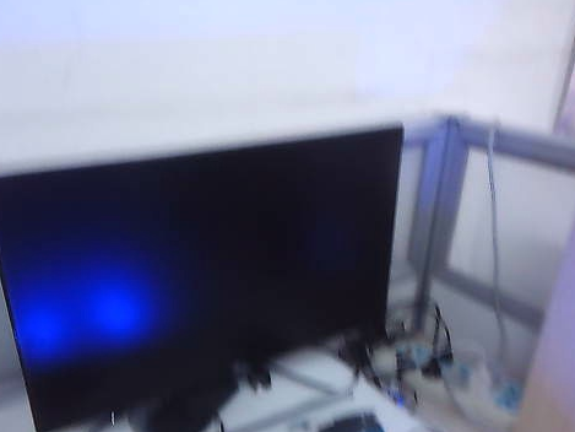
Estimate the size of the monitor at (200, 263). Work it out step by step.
True size ≈ 53.2 cm
Endpoints: (8, 307), (393, 220)
Size in pixels = √((393 − 8)² + (307 − 220)²) = 395 px
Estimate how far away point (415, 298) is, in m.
1.10
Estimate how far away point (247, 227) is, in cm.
70.3
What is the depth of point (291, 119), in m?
0.85
